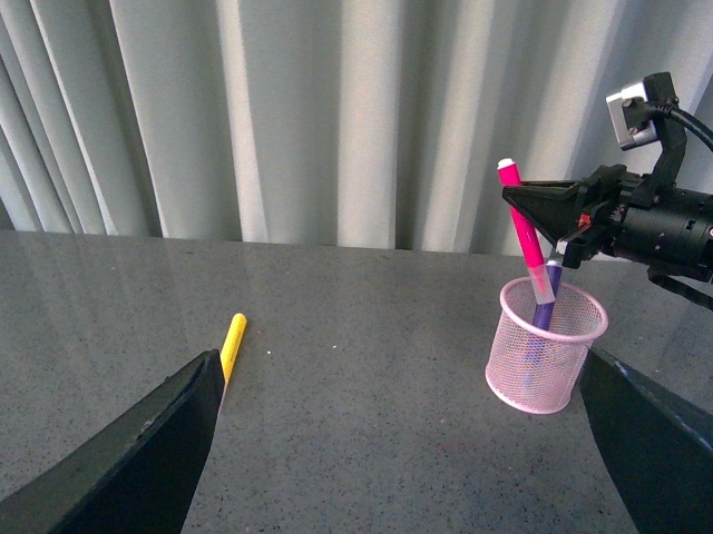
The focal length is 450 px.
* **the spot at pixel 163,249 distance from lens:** 64.8 cm
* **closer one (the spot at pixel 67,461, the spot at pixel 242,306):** The spot at pixel 67,461
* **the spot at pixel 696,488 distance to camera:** 7.0 cm
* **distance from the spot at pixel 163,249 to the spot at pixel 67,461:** 63.3 cm
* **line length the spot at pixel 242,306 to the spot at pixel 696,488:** 50.0 cm
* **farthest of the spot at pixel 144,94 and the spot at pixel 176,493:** The spot at pixel 144,94
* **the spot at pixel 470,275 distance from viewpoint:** 61.5 cm
